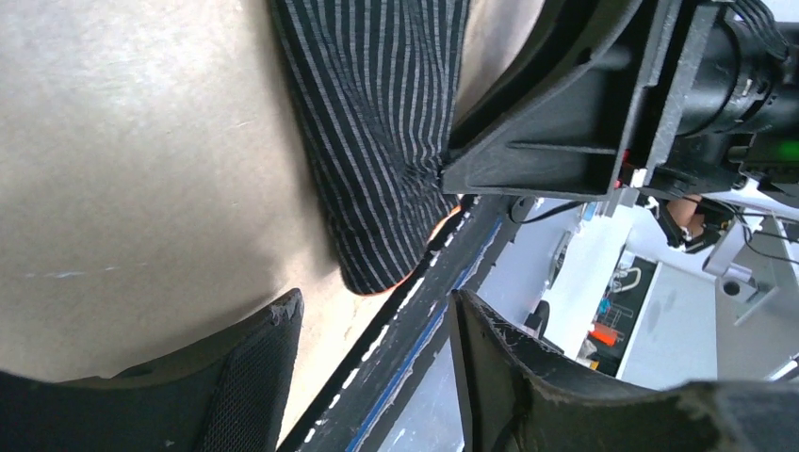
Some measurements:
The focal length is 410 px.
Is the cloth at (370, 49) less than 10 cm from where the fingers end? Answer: Yes
